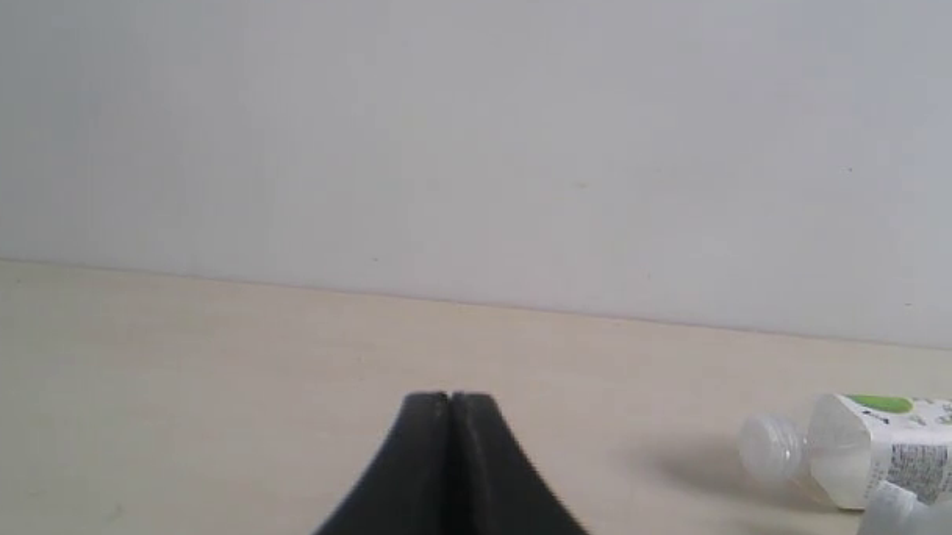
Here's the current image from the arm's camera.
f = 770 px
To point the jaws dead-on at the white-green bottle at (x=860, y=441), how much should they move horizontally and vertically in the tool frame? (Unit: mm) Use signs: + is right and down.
(250, 209)
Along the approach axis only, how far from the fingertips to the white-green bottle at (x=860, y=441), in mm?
303
